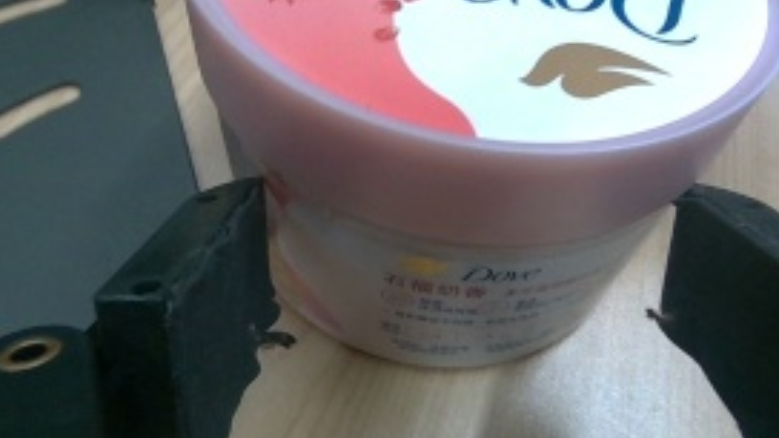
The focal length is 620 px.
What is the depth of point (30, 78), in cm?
16.5
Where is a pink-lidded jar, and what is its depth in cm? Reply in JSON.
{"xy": [494, 32], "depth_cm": 7.5}
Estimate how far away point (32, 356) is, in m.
0.066
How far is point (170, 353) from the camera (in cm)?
6.5
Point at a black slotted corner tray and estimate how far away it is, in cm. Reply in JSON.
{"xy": [38, 204], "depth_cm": 14.2}
